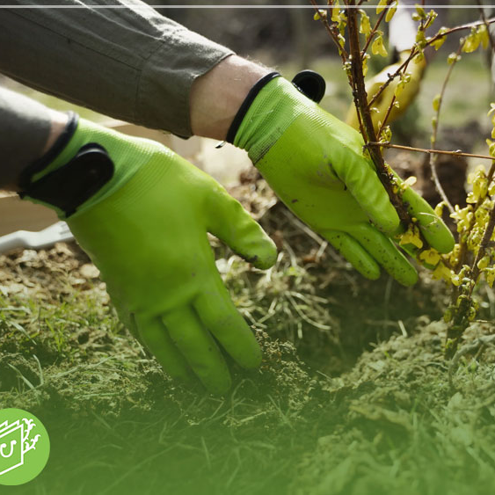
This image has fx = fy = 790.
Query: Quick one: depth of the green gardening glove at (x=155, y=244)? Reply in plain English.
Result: Somewhere near 62.9 centimetres.
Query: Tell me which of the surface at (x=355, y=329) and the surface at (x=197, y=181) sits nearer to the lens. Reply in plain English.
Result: The surface at (x=197, y=181) is the nearer one.
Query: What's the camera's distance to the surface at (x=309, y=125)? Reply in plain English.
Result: 64.2 centimetres, roughly.
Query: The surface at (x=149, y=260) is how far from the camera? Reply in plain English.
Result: It's 63.0 centimetres away.
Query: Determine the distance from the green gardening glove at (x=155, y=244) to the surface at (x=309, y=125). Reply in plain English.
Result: I get 15.7 centimetres.
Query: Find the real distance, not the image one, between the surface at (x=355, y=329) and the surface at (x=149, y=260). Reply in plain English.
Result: Around 28.1 centimetres, point to point.
